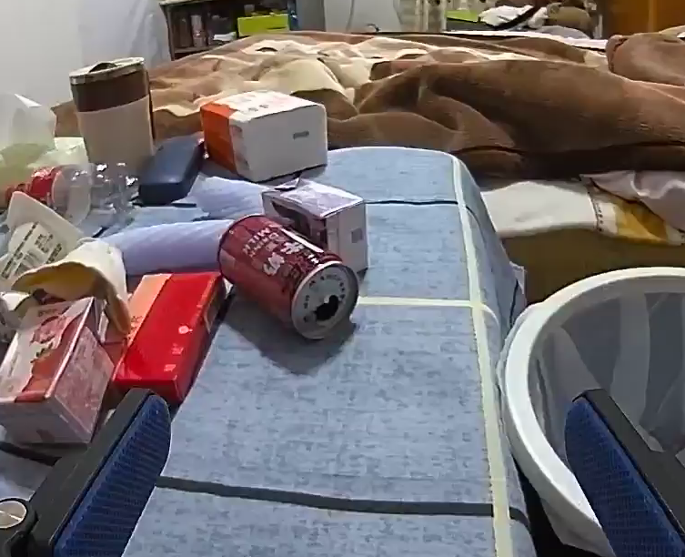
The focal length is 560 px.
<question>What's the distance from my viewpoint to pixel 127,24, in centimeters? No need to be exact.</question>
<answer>Approximately 215 cm.</answer>
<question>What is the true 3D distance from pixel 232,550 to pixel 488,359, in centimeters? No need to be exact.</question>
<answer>They're about 17 cm apart.</answer>
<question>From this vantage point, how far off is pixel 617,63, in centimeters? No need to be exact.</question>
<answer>The depth is 99 cm.</answer>
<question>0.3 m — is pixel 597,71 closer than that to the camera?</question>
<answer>nope</answer>
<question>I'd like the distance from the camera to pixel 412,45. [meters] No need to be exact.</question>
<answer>Roughly 1.59 m from the viewpoint.</answer>
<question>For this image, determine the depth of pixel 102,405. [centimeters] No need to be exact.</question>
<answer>Around 27 cm.</answer>
